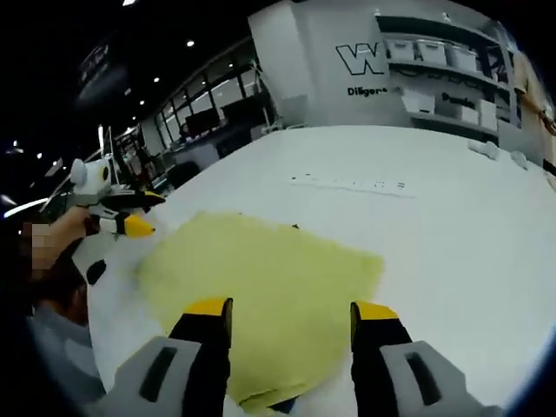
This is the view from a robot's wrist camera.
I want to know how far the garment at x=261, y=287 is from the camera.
7.6 in
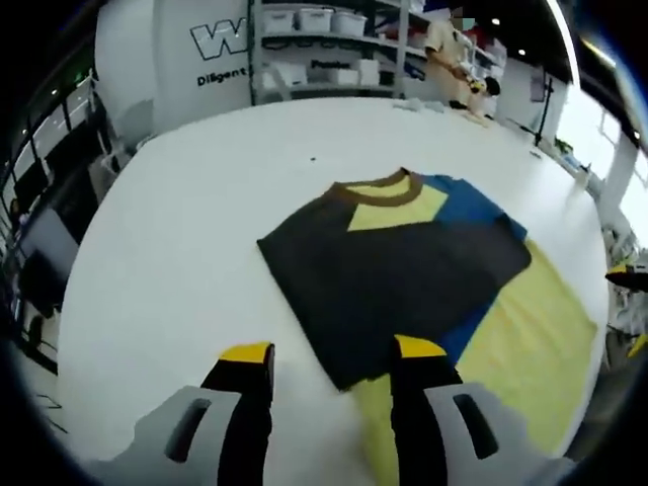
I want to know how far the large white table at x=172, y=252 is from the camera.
7.7 in
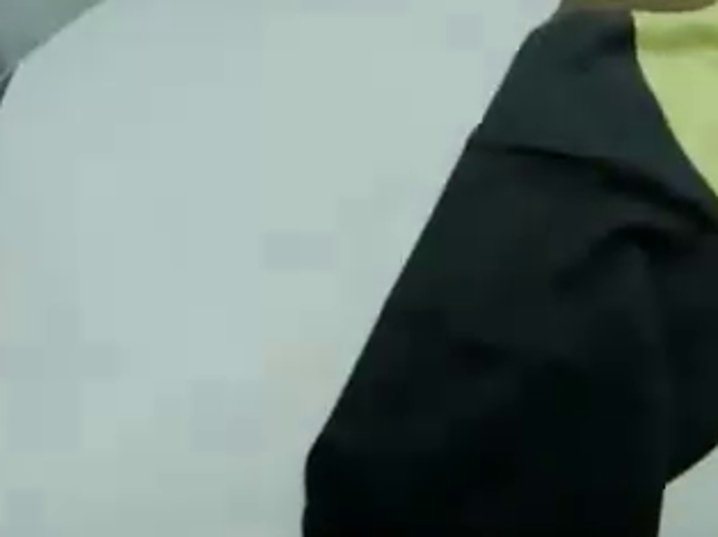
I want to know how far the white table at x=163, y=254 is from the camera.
8.2 in
